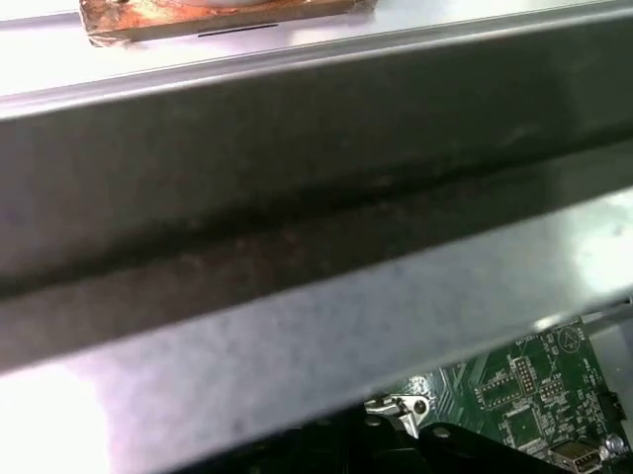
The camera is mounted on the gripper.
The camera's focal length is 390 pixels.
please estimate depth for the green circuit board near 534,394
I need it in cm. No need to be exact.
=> Roughly 18 centimeters from the viewpoint.
